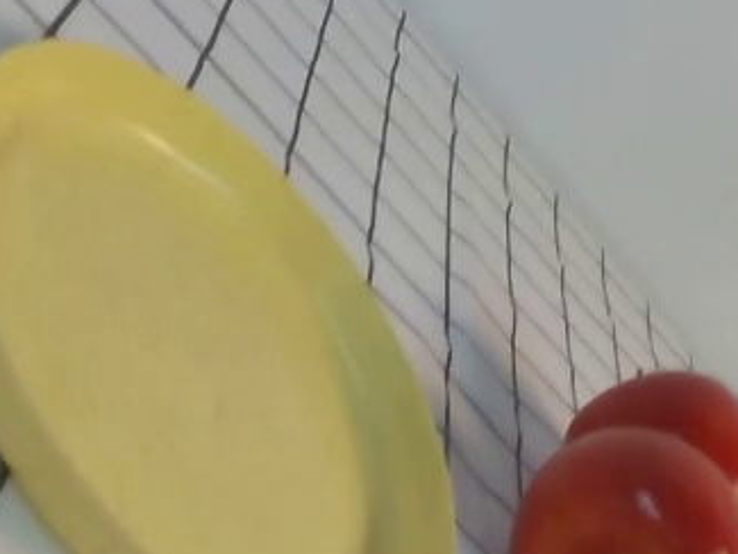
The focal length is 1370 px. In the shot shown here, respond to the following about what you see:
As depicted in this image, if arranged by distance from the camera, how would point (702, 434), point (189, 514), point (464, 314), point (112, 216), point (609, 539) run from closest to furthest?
point (189, 514)
point (112, 216)
point (609, 539)
point (702, 434)
point (464, 314)

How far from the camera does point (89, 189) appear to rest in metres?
0.388

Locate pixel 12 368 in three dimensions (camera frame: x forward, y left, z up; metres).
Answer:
(0.294, 0.074, -0.019)

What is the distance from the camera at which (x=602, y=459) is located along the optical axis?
0.451 meters

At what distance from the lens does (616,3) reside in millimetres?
757

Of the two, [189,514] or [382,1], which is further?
[382,1]

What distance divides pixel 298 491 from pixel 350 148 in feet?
0.735

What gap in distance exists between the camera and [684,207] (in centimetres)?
82.1

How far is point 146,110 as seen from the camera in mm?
418

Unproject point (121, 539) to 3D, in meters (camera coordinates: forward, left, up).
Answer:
(0.297, 0.051, -0.055)

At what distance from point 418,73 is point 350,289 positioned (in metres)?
0.294

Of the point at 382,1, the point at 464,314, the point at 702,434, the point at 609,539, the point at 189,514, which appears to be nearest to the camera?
the point at 189,514

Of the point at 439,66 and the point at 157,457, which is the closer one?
the point at 157,457

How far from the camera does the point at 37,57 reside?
37.3 cm

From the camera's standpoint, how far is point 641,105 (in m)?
0.789

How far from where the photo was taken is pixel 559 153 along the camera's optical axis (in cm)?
80.9

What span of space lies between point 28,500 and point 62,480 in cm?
1.3

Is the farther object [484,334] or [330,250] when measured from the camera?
[484,334]

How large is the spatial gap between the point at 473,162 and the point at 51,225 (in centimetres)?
38.1

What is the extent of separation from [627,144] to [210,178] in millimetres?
422

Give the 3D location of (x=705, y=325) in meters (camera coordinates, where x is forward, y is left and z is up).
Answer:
(0.854, -0.211, -0.031)

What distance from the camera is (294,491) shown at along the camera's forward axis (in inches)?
15.31

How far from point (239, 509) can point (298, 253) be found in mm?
113
